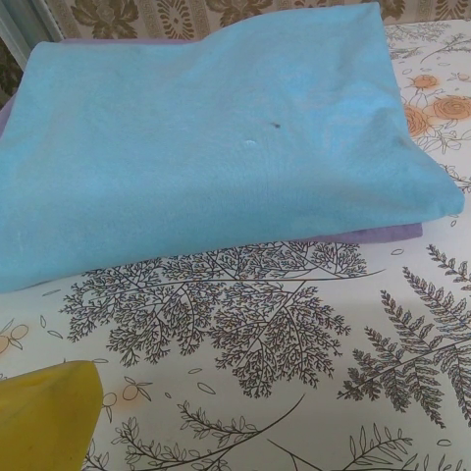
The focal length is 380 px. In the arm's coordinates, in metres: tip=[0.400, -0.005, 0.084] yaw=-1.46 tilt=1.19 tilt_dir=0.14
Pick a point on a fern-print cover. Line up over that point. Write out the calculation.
Fern-print cover: at (282, 355)
Where the gripper would land: (305, 446)
Offset right in the image ≈ -0.009 m
Offset up in the image ≈ 0.036 m
Image right, in the arm's axes = (cos(yaw), sin(yaw)) = (cos(-1.46), sin(-1.46)) = (0.111, -0.994)
Image up, in the arm's axes = (-sin(yaw), cos(yaw)) = (0.994, 0.111)
Move = offset right × image right + offset up × image up = -0.009 × (0.111, -0.994) + 0.036 × (0.994, 0.111) = (0.035, 0.013) m
New position = tip + move = (0.400, -0.005) + (0.035, 0.013) = (0.435, 0.008) m
Length of the move = √(0.035² + 0.013²) = 0.037 m
Lined up before the move (within 0.02 m)? 0.037 ≥ 0.02, so no
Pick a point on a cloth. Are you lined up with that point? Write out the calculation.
Cloth: at (266, 139)
Where the gripper would land: (305, 446)
Offset right in the image ≈ -0.012 m
Offset up in the image ≈ 0.138 m
Image right, in the arm's axes = (cos(yaw), sin(yaw)) = (cos(-1.46), sin(-1.46)) = (0.111, -0.994)
Image up, in the arm's axes = (-sin(yaw), cos(yaw)) = (0.994, 0.111)
Move = offset right × image right + offset up × image up = -0.012 × (0.111, -0.994) + 0.138 × (0.994, 0.111) = (0.136, 0.027) m
New position = tip + move = (0.400, -0.005) + (0.136, 0.027) = (0.536, 0.022) m
Length of the move = √(0.136² + 0.027²) = 0.139 m
Lined up (within 0.02 m)? 0.139 ≥ 0.02, so no
